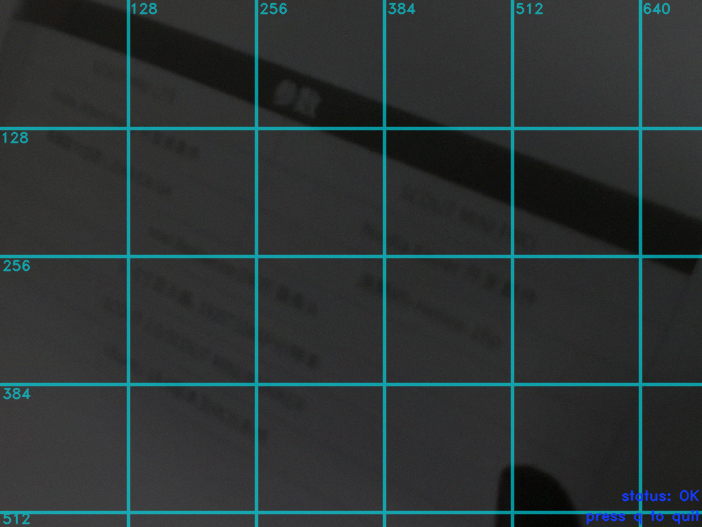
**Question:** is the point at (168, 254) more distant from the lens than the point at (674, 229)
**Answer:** Yes.

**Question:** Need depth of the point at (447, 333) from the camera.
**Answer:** Roughly 13.7 cm.

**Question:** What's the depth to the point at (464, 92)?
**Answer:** Roughly 14.0 cm.

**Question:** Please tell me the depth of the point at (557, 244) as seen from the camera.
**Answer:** Roughly 13.3 cm.

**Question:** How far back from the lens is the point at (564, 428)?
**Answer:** Roughly 13.1 cm.

